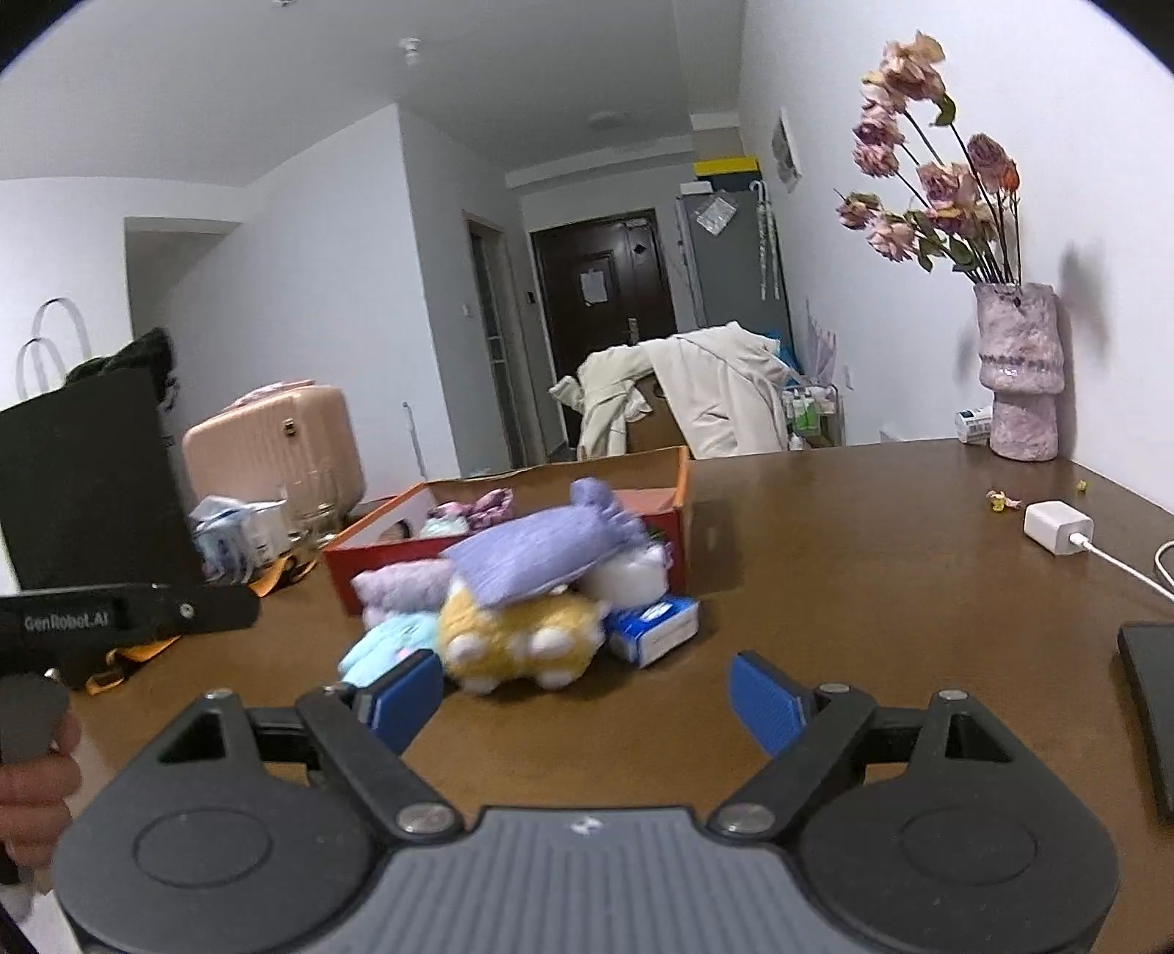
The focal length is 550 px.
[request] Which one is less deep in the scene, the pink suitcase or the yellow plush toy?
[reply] yellow plush toy
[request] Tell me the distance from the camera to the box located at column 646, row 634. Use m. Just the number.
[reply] 0.323
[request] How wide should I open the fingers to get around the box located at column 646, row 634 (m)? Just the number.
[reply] 0.032
